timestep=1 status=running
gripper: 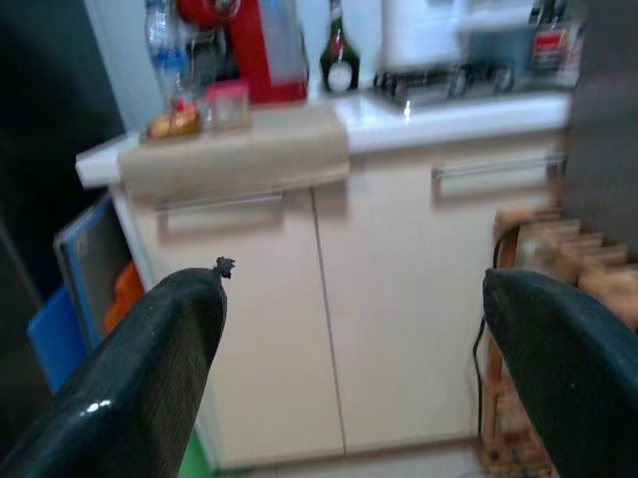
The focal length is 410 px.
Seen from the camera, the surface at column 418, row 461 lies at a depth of 93.2 cm.
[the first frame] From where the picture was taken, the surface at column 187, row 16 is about 83.0 cm away.
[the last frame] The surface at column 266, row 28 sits 83.2 cm from the camera.
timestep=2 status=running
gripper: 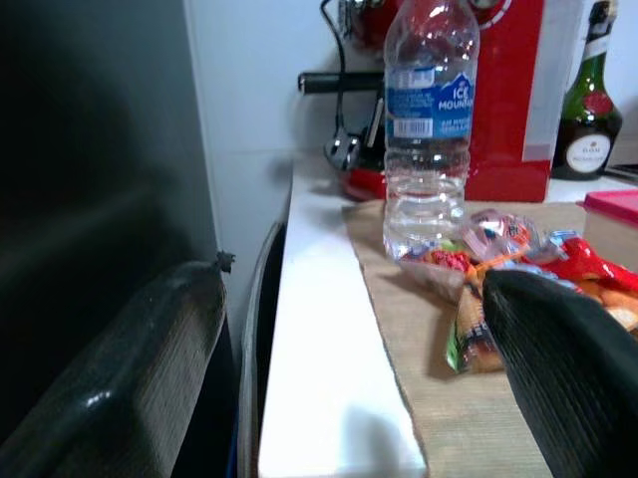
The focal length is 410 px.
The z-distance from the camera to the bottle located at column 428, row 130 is 27.7 cm.
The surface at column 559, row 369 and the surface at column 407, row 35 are 25.2 cm apart.
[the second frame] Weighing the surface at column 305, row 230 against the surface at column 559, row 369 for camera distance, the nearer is the surface at column 559, row 369.
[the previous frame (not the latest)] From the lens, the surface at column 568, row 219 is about 61.1 cm away.
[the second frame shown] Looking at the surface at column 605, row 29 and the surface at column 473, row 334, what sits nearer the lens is the surface at column 473, row 334.
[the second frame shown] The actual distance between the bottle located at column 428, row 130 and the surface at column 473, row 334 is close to 14.7 cm.
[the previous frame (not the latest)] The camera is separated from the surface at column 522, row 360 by 8.6 cm.
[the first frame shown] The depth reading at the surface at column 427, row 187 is 62.3 cm.
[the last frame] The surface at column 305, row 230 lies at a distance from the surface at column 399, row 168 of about 14.4 cm.
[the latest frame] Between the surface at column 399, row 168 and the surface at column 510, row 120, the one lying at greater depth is the surface at column 510, row 120.
